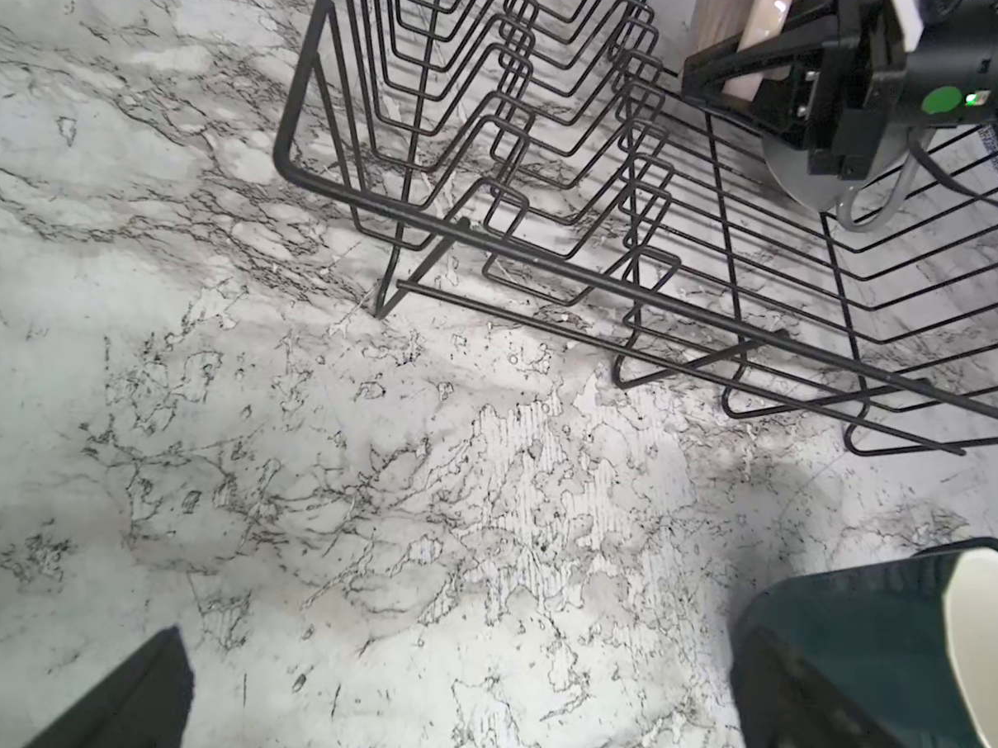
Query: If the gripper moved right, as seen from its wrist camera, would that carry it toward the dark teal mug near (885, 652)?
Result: yes
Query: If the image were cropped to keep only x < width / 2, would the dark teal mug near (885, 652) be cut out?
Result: yes
